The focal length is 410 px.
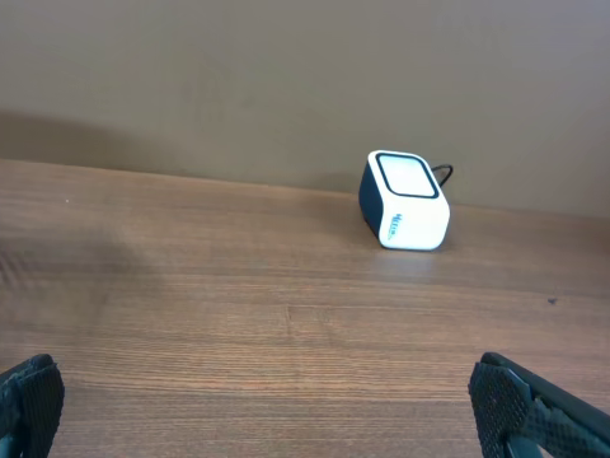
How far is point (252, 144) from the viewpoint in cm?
60.5

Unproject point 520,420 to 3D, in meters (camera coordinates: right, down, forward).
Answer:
(0.041, 0.036, 0.082)

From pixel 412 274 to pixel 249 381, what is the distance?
0.823 ft

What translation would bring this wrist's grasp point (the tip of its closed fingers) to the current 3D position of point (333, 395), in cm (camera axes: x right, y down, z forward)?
(3.0, 9.1, 21.7)

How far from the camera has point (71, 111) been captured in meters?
0.542

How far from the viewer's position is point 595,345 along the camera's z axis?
1.429 ft

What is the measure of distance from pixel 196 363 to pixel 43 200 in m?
0.311

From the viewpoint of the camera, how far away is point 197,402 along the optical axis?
28.0 cm

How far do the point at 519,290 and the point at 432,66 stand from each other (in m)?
0.317

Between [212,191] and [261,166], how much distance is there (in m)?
0.091

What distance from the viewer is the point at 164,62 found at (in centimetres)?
53.0

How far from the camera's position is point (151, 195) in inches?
20.84

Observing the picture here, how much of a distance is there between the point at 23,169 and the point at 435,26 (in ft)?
1.916

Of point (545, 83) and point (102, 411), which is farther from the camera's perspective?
point (545, 83)

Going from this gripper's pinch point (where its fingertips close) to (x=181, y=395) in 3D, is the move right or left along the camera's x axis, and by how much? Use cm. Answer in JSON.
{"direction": "left", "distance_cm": 7.8}

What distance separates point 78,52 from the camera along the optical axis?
1.665ft

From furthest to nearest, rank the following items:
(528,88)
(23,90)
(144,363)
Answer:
(528,88) → (23,90) → (144,363)

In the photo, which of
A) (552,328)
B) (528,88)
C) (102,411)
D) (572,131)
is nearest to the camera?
(102,411)

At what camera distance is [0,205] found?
44.1cm

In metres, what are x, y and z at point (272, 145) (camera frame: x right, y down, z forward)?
(-0.050, -0.123, 0.611)

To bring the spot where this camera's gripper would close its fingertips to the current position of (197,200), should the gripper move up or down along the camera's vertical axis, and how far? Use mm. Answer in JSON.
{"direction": "up", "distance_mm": 72}

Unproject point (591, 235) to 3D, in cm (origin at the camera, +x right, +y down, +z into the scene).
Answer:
(45.3, 1.1, 69.2)

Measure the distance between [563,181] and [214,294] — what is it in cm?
62.6

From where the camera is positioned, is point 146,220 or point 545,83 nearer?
point 146,220

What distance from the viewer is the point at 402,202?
505 mm

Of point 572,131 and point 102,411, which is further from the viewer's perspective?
point 572,131

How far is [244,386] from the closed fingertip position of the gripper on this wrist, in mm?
225
